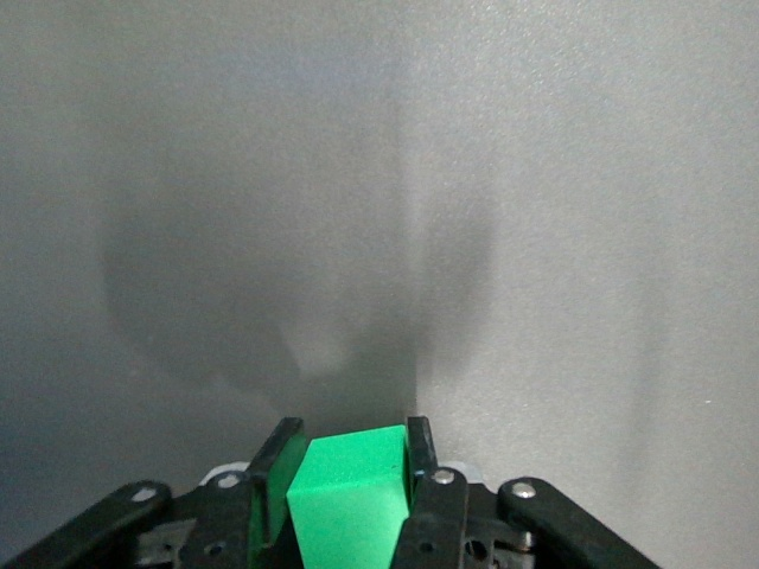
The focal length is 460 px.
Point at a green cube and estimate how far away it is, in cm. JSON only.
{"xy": [346, 494], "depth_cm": 13.1}
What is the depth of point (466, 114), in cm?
15.7
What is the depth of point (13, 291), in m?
0.17
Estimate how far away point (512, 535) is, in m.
0.10
